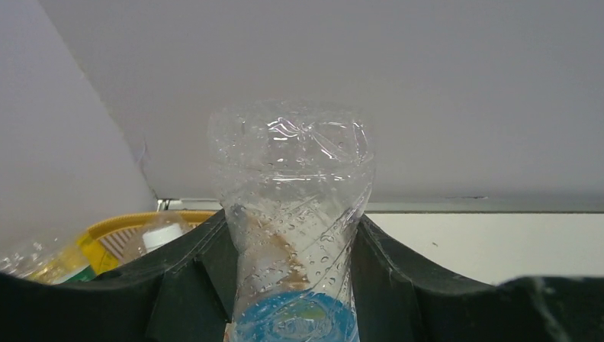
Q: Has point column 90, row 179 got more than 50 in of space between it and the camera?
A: no
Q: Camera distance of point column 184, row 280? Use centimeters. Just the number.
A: 7.6
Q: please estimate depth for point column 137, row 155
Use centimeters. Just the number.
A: 58.2
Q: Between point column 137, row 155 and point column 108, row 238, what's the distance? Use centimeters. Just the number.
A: 28.6
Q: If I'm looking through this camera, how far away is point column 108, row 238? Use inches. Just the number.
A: 12.9
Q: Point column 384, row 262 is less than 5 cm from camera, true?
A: no
